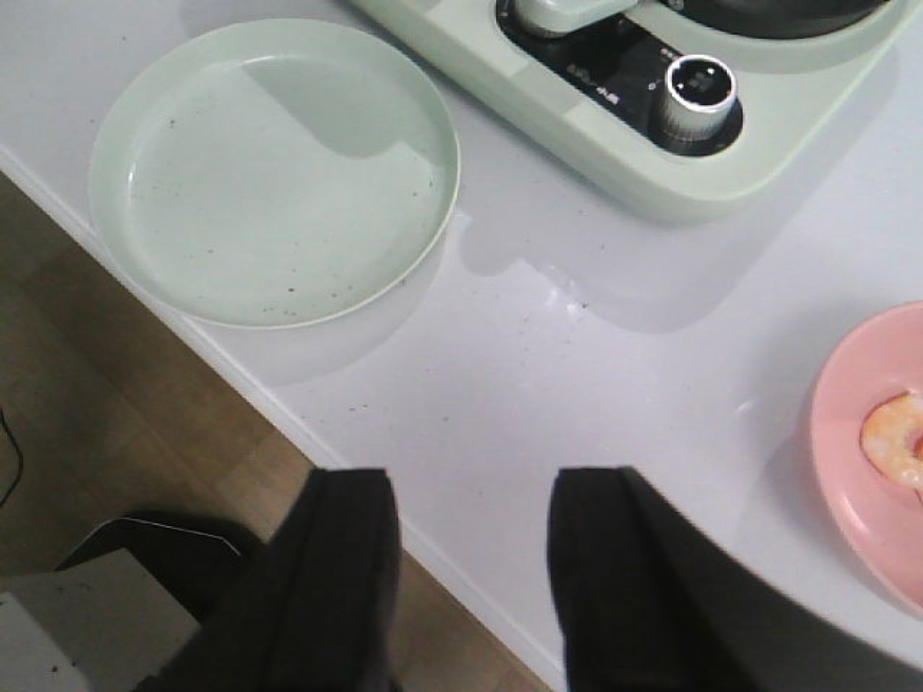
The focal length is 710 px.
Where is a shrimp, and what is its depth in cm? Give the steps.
Pixel: (891, 428)
Opposite edges: (891, 398), (891, 479)
Apparent span = 479 − 398 = 81 px
Real span ≈ 3.7 cm
Distance = focal length × real span / apparent span = 710 × 3.7 / 81 = 32.4 cm
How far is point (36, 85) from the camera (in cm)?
40.3
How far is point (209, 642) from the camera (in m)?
0.073
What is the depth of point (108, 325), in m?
1.189
